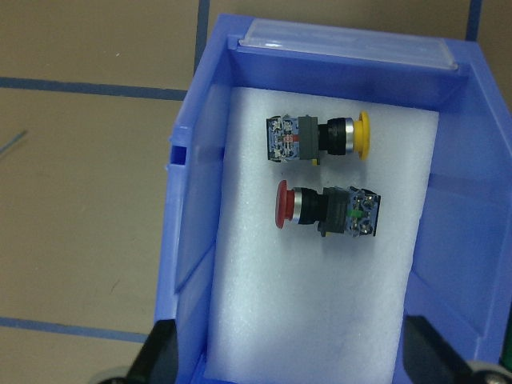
Is the robot's tool lined up with the white foam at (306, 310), allowing 4 cm of error? Return a boolean.
false
